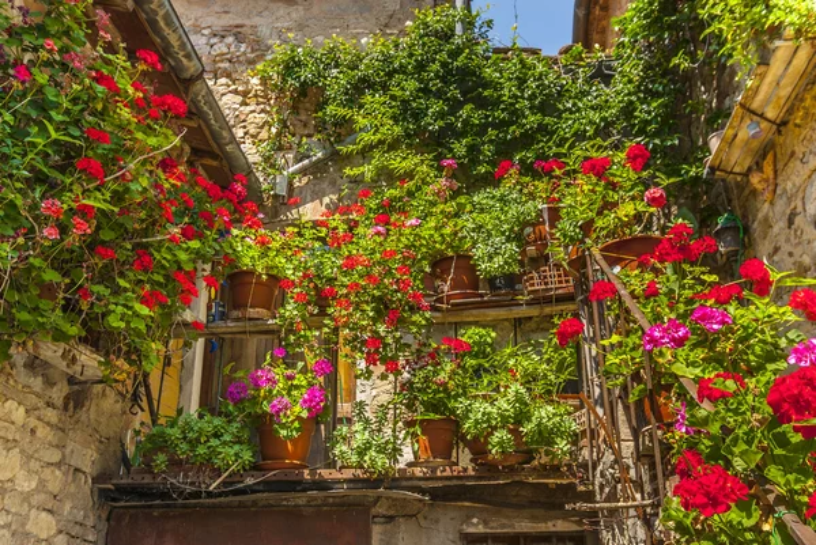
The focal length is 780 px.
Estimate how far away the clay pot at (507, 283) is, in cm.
691.0
